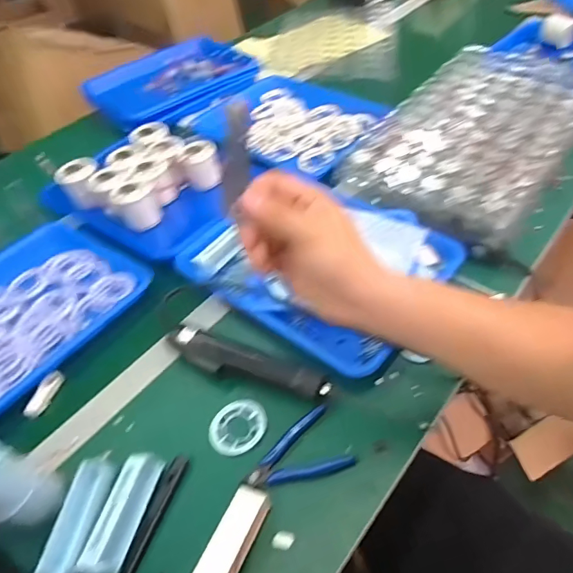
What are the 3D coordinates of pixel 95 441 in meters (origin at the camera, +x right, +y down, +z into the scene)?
(-0.200, 0.171, 0.464)

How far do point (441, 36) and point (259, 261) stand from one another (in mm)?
1286

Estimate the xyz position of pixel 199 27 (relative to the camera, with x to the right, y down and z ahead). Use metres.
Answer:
(-0.323, -1.017, 1.844)

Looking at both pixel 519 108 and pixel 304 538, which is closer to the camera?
pixel 304 538

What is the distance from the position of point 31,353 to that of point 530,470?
0.985m

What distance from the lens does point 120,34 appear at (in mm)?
1838

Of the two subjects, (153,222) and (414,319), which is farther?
(153,222)

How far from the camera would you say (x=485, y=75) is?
0.840 m

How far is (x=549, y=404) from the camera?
1.133ft

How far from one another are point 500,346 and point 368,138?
1.695 ft

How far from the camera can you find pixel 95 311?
1.989ft

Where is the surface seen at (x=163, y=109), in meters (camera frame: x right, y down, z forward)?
(-0.239, -0.353, 0.938)

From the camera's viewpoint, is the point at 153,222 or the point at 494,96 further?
the point at 494,96

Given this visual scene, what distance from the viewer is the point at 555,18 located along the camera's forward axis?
0.895 m

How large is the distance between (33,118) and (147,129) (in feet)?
3.400

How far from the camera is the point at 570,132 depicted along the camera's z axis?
0.660 m

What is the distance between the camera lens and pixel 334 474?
1.325ft

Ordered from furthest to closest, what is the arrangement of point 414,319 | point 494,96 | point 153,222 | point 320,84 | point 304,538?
point 320,84
point 494,96
point 153,222
point 304,538
point 414,319

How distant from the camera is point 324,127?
817 mm

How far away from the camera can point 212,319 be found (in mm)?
552

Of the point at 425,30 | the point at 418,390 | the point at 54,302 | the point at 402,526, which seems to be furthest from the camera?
the point at 425,30

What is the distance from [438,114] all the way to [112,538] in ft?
2.641

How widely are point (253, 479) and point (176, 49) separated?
1.047m
